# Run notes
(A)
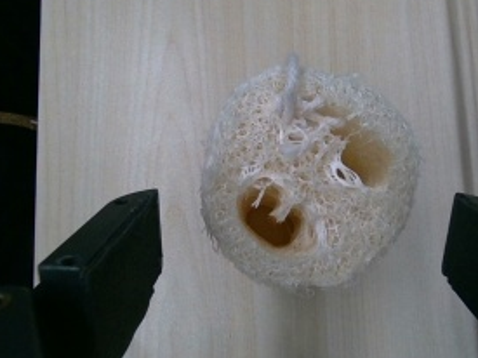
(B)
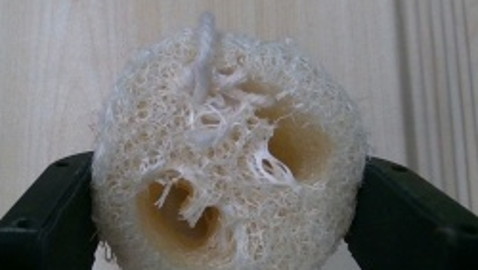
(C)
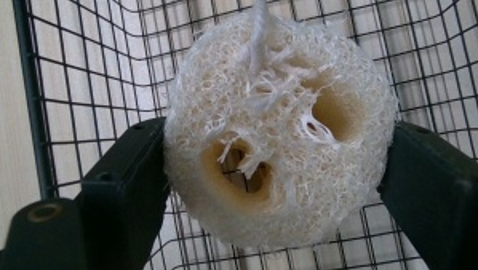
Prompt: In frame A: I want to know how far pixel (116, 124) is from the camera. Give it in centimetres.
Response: Estimated at 19.4 cm.

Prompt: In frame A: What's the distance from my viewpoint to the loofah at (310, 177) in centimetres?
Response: The depth is 9.8 cm.

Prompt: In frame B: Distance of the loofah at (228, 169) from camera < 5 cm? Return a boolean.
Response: False

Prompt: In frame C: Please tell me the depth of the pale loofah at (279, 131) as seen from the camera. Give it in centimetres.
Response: It's about 8.2 cm away.

